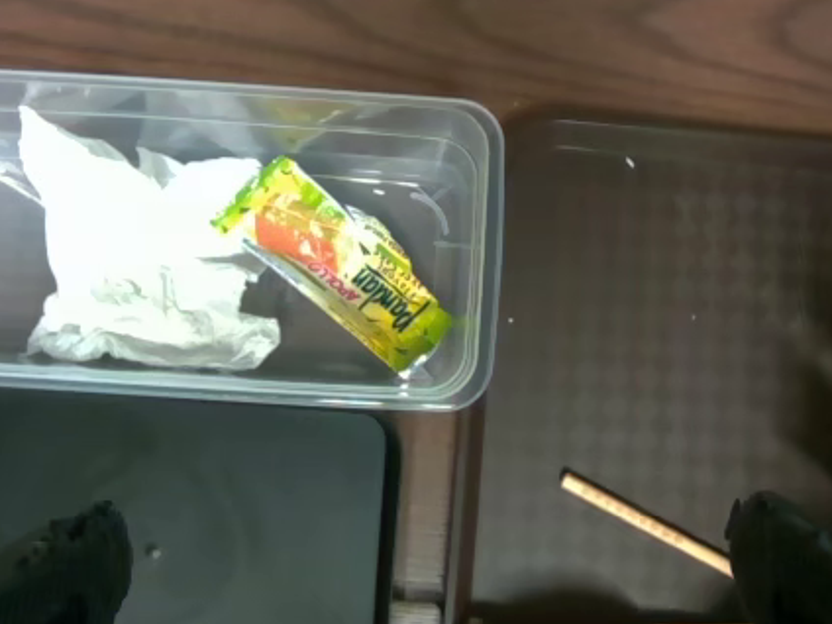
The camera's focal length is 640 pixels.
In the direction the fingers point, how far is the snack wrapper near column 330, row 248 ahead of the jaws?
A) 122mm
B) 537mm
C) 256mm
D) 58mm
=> C
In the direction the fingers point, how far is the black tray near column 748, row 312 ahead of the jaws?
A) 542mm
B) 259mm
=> B
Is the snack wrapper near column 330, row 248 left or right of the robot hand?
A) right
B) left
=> B
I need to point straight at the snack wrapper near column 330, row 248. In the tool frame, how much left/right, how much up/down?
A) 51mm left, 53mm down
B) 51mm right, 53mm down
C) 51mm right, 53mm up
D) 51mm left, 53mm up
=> A
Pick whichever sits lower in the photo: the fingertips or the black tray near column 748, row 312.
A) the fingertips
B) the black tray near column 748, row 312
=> A
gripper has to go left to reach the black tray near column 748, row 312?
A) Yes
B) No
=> B
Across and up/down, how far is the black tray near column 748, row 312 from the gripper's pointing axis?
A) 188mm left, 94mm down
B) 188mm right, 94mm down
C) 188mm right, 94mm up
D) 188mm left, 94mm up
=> B
